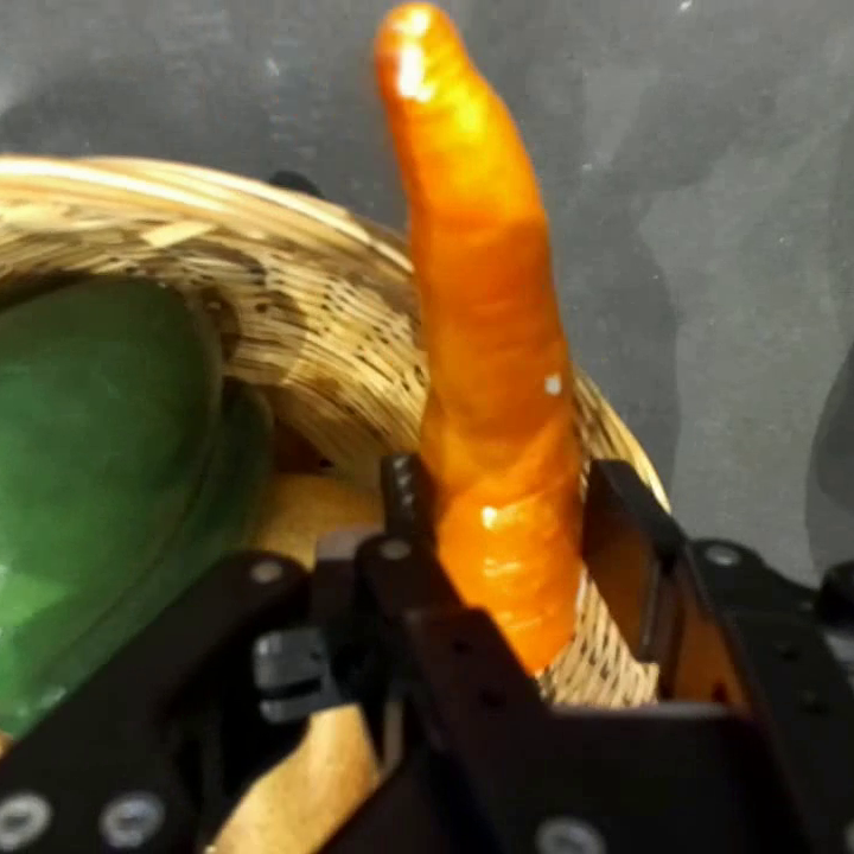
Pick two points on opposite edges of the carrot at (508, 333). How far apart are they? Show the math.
Physical size: about 2.3 cm
Edges: (424, 343), (562, 327)
Size in pixels = sqrt((562 - 424)^2 + (343 - 327)^2) = 139 px
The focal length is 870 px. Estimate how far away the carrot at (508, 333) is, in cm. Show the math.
Distance = focal length * physical size / size in pixels = 870 * 2.3 / 139 = 14.4 cm
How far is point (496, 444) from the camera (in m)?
0.15
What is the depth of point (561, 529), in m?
0.16
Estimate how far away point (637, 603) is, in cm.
14.9
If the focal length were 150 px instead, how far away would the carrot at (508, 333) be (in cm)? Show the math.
Distance = focal length * physical size / size in pixels = 150 * 2.3 / 139 = 2.5 cm
